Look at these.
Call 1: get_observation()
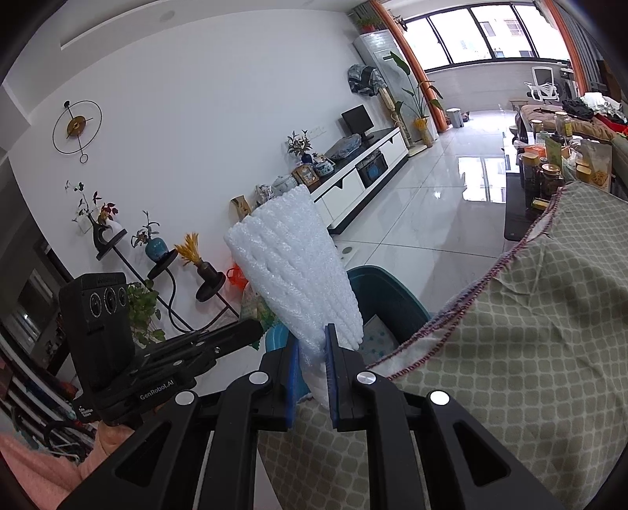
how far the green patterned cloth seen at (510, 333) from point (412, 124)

2997 millimetres

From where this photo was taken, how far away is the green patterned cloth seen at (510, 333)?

103 millimetres

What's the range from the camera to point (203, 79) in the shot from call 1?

1168 millimetres

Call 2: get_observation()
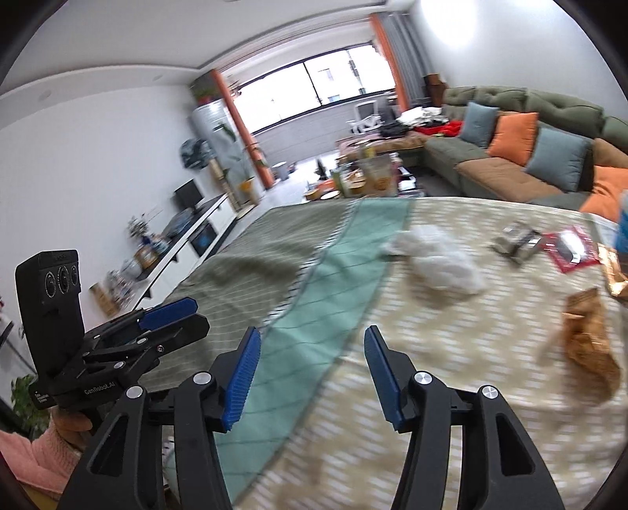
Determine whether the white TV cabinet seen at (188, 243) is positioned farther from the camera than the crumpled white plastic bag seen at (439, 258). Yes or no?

yes

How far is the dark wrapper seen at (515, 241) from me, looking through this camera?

168 millimetres

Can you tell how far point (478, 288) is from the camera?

165 millimetres

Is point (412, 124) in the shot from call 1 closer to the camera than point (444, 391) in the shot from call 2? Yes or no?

no

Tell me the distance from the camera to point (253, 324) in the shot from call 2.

226 millimetres

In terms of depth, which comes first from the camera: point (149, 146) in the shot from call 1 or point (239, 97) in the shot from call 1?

point (149, 146) in the shot from call 1

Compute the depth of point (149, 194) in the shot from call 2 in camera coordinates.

1867 millimetres

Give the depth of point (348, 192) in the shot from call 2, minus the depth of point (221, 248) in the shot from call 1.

-466 millimetres

